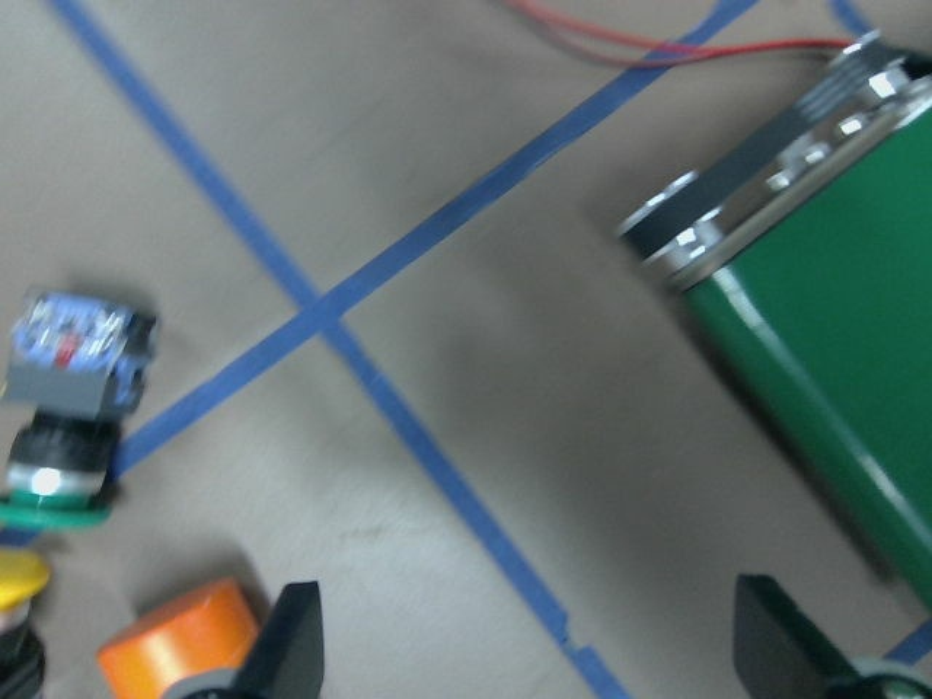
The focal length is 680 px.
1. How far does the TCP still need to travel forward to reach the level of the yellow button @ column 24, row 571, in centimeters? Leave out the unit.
6.2
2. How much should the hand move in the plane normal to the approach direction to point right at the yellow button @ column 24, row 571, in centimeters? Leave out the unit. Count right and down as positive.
[-16.3, 2.3]
